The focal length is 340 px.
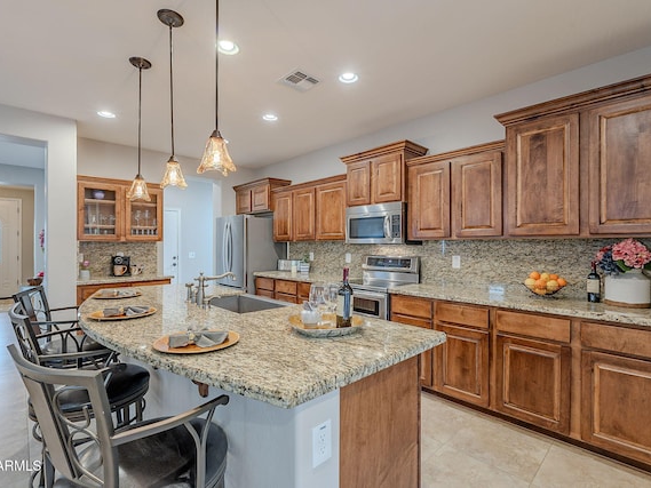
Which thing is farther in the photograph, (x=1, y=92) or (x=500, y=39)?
(x=1, y=92)

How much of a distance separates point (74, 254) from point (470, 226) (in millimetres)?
4163

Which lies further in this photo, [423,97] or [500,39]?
[423,97]

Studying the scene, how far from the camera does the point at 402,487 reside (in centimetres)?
152

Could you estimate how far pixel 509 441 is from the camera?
7.71 feet

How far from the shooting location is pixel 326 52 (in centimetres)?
250

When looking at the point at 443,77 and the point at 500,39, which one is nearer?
the point at 500,39

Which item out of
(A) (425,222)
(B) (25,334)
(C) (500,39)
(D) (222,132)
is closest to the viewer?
(B) (25,334)

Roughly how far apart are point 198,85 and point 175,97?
0.42 metres

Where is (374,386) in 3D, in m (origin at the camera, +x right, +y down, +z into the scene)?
(0.20, 0.57, 1.37)

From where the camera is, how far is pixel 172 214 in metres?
7.50

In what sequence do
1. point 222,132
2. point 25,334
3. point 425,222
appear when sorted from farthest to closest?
point 222,132 → point 425,222 → point 25,334

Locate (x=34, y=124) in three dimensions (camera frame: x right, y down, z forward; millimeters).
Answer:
(-3042, -1257, 3576)

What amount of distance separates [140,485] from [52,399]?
1.20 feet

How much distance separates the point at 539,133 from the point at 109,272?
17.2 ft

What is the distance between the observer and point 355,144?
4520 millimetres

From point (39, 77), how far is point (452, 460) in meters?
4.27

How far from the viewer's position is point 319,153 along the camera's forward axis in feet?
16.5

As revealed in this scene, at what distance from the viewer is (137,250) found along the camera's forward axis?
5.01 metres

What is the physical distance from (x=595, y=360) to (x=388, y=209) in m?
2.11

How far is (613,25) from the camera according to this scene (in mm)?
2189

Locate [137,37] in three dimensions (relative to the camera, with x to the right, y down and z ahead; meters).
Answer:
(-1.28, -1.41, 2.33)

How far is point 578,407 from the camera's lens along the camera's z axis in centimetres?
222
